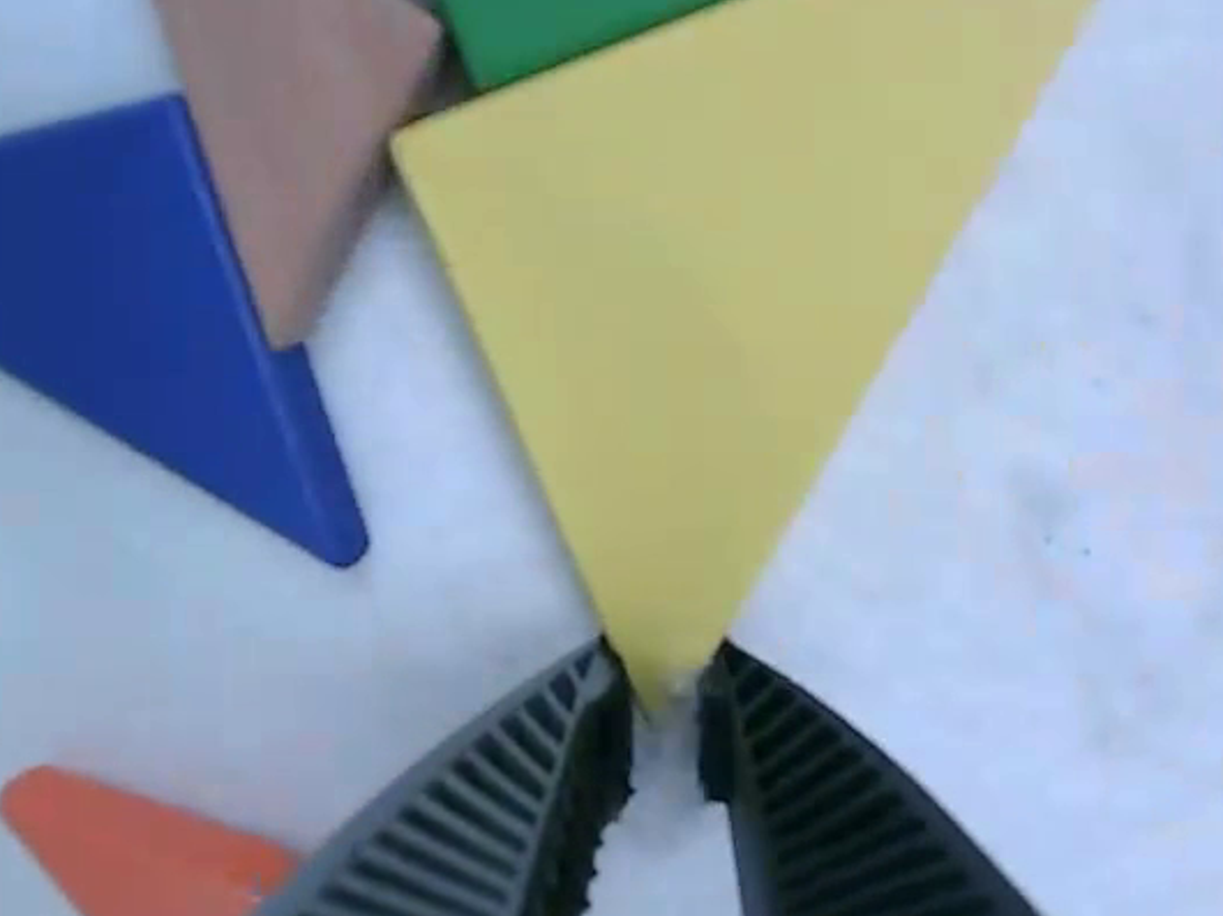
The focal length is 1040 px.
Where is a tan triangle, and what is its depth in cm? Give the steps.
Pixel: (287, 100)
Edges: (202, 145), (438, 66)
Apparent span = √((438 - 202)² + (145 - 66)²) = 249 px
Physical span ≈ 2.3 cm
Depth = focal length · physical span / apparent span = 1040 · 2.3 / 249 = 9.6 cm
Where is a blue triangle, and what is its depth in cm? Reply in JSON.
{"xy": [148, 282], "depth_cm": 10.2}
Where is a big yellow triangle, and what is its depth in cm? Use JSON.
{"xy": [728, 328], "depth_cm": 10.1}
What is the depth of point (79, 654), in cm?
12.5
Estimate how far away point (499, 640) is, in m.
0.12
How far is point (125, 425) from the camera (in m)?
0.11
